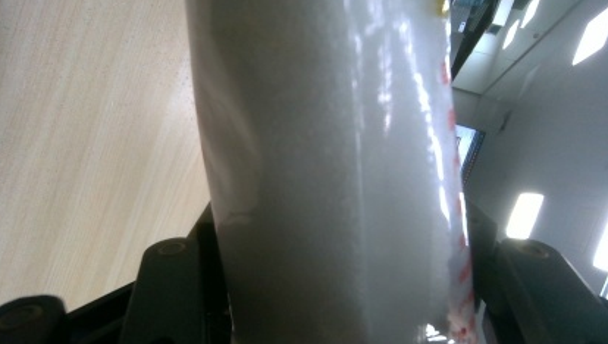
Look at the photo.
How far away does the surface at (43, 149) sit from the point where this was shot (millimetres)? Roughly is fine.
166 millimetres.
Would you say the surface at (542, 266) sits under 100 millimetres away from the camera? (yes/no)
Yes.
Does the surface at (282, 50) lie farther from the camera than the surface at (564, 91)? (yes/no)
No.
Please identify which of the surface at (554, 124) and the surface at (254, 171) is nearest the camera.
The surface at (254, 171).
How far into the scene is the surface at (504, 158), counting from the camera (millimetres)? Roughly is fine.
3362 millimetres.
